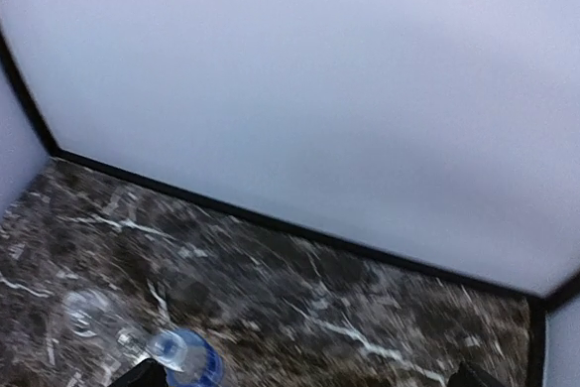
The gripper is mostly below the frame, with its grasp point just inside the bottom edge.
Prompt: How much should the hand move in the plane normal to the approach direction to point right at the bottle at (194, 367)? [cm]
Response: left 10.7 cm, down 16.7 cm

